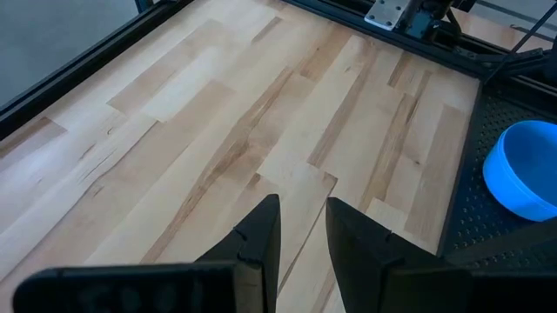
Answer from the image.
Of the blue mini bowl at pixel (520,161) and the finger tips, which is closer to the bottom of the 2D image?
the finger tips
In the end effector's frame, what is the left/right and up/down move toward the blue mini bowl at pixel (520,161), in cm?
right by 29.5 and down by 6.8
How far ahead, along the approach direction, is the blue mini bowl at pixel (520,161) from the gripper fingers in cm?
23.8
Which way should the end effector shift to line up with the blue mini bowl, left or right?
right
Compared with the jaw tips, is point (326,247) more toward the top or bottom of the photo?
bottom
